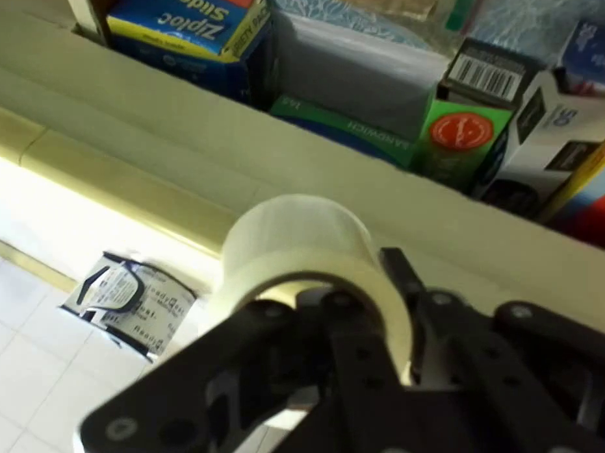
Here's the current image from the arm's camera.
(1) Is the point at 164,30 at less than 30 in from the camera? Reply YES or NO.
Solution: YES.
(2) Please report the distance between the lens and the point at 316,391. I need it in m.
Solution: 0.129 m, roughly.
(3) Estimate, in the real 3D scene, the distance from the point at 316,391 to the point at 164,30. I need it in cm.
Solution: Close to 27.7 cm.
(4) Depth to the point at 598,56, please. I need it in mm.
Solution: Around 255 mm.
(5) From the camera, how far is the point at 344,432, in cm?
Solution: The camera is 8.0 cm from the point at 344,432.
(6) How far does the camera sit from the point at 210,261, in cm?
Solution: About 24.3 cm from the camera.
